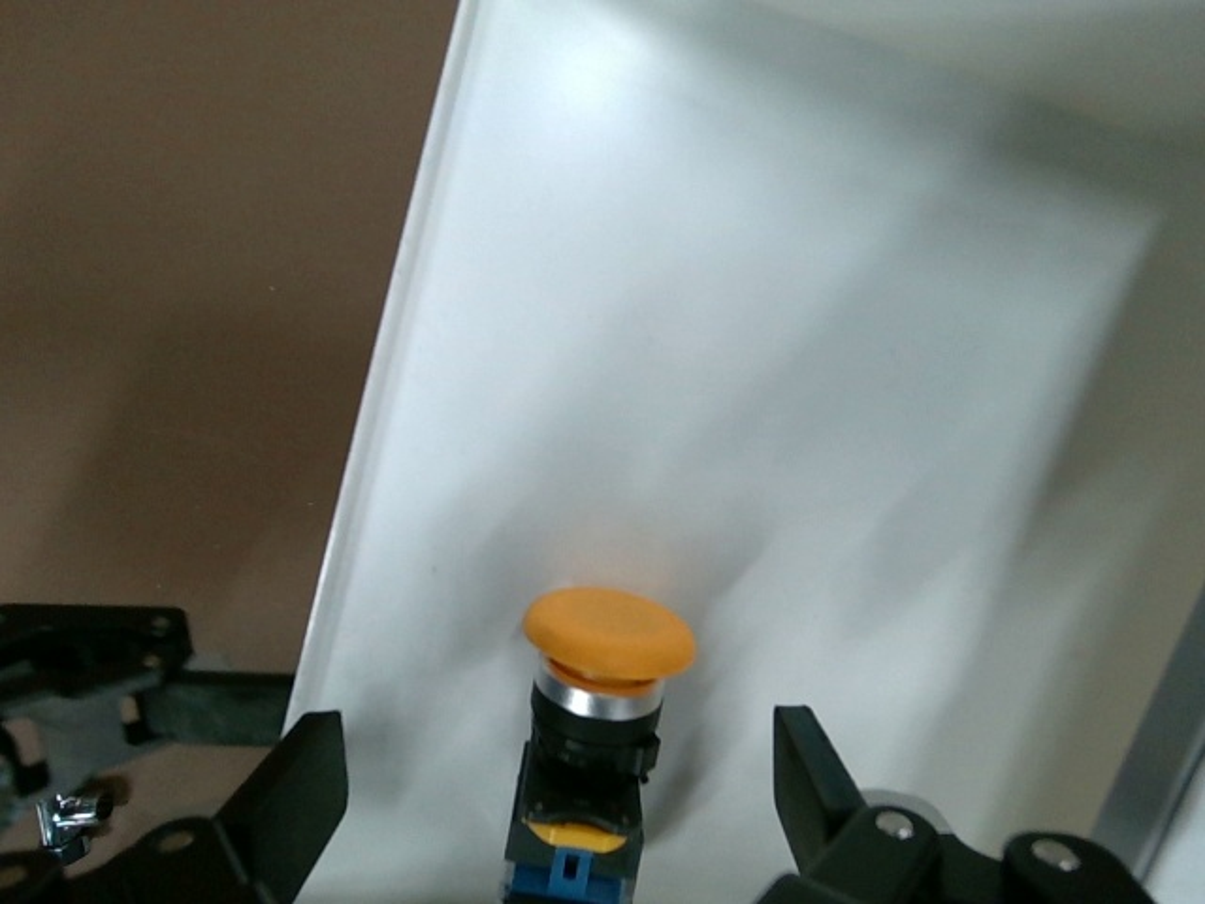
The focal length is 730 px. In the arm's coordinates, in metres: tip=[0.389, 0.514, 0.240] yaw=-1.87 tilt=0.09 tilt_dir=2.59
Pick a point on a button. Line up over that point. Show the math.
Button: pixel (603, 650)
Spot straight below the gripper: (559, 718)
Error right in the picture ≈ 0.011 m
Error up in the picture ≈ 0.016 m
Picture right, in the arm's axes = (cos(yaw), sin(yaw)) = (cos(-1.87), sin(-1.87)) = (-0.295, -0.956)
Picture up, in the arm's axes = (-sin(yaw), cos(yaw)) = (0.956, -0.295)
Move = error right * picture right + error up * picture up = 0.011 * (-0.295, -0.956) + 0.016 * (0.956, -0.295) = (0.012, -0.015) m
Target = tip + move = (0.389, 0.514) + (0.012, -0.015) = (0.401, 0.499) m
Length of the move = sqrt(0.012^2 + (-0.015)^2) = 0.019 m
Lined up before the move (within 0.02 m)? 0.019 < 0.02, so yes
